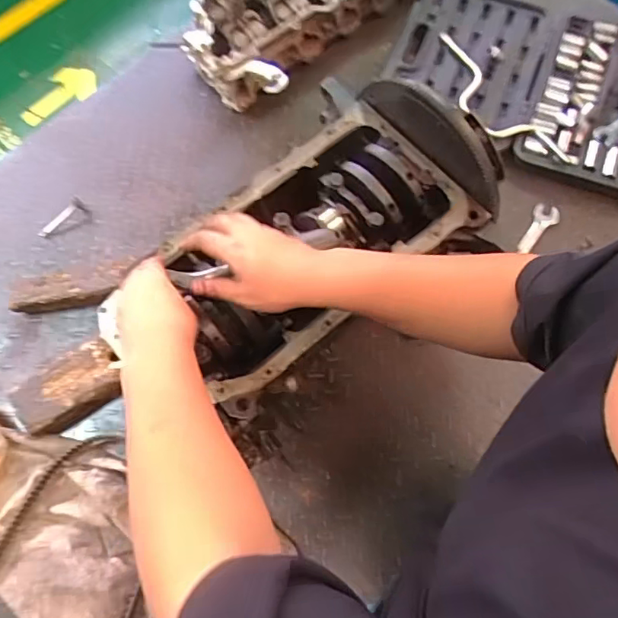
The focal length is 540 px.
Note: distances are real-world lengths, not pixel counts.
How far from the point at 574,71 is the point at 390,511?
0.88 metres

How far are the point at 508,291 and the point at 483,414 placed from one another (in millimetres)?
419

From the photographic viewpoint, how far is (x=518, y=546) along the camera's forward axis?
0.28 m

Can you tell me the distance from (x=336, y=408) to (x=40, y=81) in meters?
1.75

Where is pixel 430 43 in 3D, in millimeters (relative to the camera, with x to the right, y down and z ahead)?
(241, -528, 1077)

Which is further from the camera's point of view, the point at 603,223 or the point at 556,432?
the point at 603,223

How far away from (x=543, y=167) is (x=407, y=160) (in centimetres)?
39.1

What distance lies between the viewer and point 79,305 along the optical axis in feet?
3.17

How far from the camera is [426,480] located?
84.1 cm

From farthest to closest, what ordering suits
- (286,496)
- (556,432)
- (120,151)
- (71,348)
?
(120,151)
(71,348)
(286,496)
(556,432)

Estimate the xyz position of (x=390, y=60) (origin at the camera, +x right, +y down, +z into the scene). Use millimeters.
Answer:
(161, -493, 1076)

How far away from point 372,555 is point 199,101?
90.8 centimetres

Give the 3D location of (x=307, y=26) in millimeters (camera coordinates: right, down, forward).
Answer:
(-4, -542, 1040)

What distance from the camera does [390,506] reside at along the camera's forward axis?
83.3 cm

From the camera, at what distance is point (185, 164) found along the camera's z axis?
1.07 m

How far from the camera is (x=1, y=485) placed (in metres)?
0.87

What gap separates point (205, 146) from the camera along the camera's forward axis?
1084 mm

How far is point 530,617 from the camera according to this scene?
222 millimetres

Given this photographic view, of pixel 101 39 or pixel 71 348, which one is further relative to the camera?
pixel 101 39

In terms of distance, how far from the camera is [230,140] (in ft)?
3.58

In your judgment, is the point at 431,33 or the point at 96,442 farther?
the point at 431,33

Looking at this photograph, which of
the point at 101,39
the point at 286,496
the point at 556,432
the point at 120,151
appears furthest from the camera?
the point at 101,39

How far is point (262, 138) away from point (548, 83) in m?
0.56
